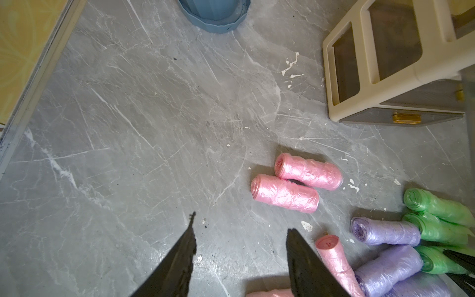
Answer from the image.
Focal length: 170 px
If the gripper stays where it is, which is closer to its fingertips, the lilac roll at [375, 232] or the green roll at [421, 200]? Answer: lilac roll
What lateral direction in this image must the pink roll at [319, 174] travel to become aligned with the gripper? Answer: left
In the image, going from the pink roll at [319, 174] to the lilac roll at [375, 232], is the direction up or down? Answer: down
